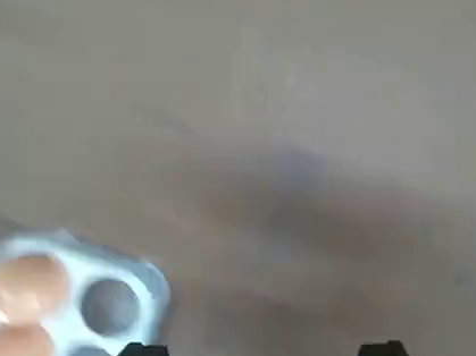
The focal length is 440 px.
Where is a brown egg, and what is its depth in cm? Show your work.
Location: (26, 287)
Opposite edges: (22, 257), (29, 322)
Size in pixels = sqrt((29 - 22)^2 + (322 - 257)^2) = 65 px
Actual size ≈ 3.7 cm
Distance from the camera = focal length * actual size / size in pixels = 440 * 3.7 / 65 = 25.0 cm
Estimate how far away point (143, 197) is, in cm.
28.4
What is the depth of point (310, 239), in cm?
27.8
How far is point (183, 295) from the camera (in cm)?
29.1
